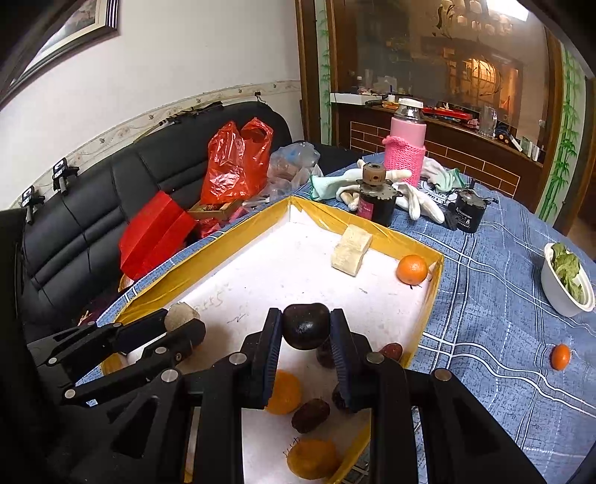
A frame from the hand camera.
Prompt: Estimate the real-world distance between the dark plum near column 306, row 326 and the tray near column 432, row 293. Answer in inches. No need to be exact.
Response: 6 inches.

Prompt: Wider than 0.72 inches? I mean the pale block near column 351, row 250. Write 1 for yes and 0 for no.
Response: 1

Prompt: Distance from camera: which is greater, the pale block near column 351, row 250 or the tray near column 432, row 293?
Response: The pale block.

